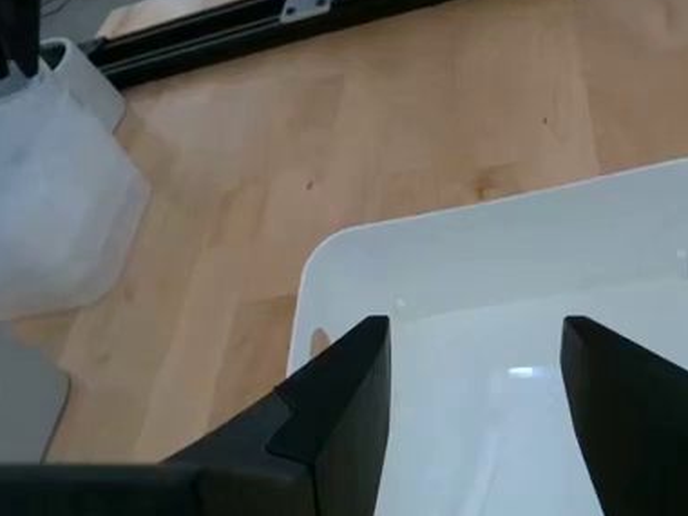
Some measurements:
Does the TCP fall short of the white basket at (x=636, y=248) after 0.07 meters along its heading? Yes
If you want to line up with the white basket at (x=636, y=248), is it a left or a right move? Easy: right.
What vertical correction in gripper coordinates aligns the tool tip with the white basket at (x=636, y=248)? Move the gripper 0.041 meters down.
